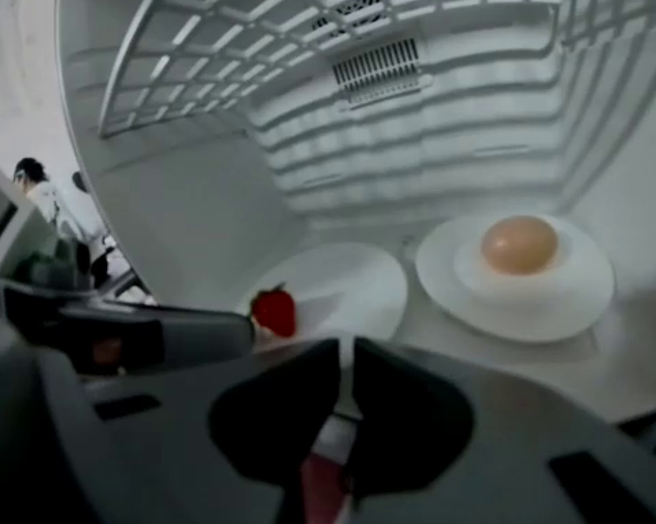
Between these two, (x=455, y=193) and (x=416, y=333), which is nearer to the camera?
(x=416, y=333)

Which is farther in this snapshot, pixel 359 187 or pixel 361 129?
pixel 359 187

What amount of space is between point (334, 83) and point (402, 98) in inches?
2.90

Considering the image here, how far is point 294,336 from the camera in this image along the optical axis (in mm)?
157

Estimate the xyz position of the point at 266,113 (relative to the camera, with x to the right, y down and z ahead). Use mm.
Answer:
(-82, -186, 221)

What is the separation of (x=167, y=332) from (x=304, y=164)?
231mm

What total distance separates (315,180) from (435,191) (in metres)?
0.15

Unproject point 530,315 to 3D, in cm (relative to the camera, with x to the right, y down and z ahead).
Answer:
(11.8, 3.5, 9.0)

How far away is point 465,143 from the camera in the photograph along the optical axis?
0.511ft

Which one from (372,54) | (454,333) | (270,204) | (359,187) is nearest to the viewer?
(454,333)

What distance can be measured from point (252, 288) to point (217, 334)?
0.422 feet

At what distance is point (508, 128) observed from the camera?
12.7cm

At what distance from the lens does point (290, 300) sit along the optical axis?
15.5 cm

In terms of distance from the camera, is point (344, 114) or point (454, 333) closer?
point (454, 333)

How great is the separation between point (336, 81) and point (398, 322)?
235mm

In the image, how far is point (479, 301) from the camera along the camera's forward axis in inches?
4.51

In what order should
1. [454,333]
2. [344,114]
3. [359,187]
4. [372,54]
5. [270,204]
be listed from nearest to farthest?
[454,333] < [372,54] < [344,114] < [359,187] < [270,204]

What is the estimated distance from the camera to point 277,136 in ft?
0.77

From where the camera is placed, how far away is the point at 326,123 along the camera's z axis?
0.20 m

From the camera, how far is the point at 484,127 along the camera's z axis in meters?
0.14

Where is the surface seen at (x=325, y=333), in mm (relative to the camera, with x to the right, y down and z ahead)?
(-2, 53, 151)

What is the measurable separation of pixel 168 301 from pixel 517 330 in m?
0.27

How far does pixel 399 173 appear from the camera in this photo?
205 mm
